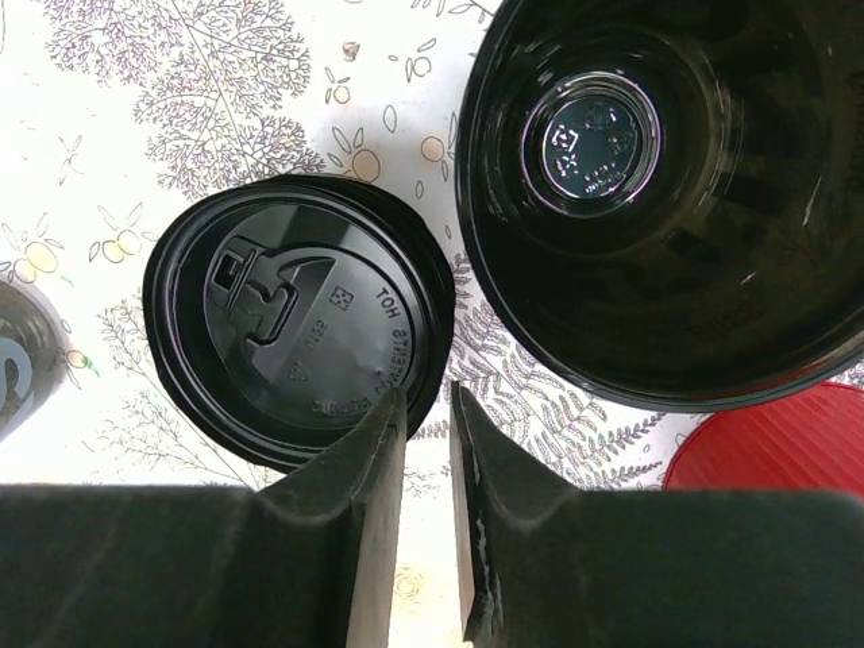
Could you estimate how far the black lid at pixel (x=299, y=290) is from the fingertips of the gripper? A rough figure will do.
5 centimeters
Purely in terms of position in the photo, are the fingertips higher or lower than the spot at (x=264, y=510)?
higher
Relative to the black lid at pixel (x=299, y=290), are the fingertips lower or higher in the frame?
lower
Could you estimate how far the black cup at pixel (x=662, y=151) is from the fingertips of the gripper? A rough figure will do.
11 centimeters
